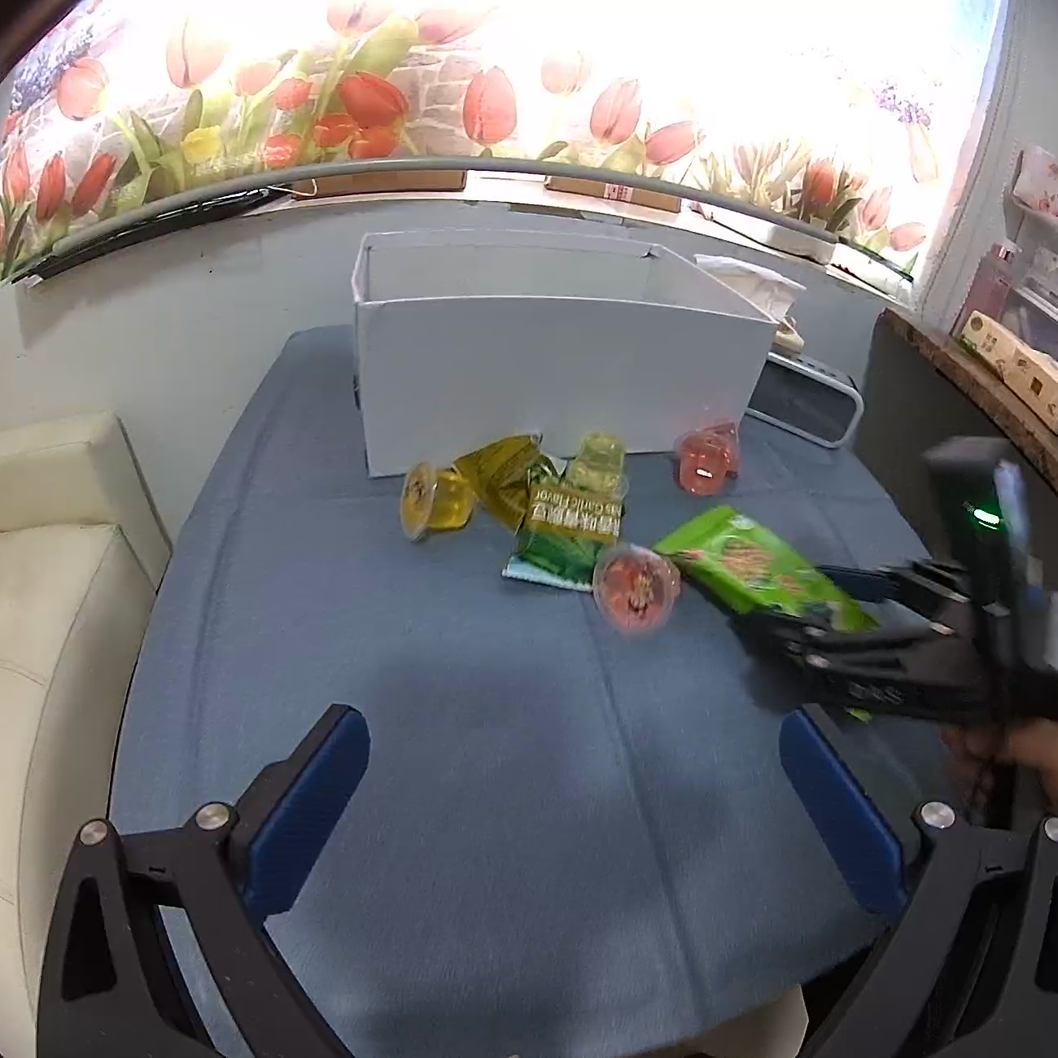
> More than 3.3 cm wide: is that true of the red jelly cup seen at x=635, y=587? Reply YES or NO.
YES.
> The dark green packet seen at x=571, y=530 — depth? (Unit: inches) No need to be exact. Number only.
11
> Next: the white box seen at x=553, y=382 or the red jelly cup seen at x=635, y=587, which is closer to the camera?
red jelly cup
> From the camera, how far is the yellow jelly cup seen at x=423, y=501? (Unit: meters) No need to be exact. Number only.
0.26
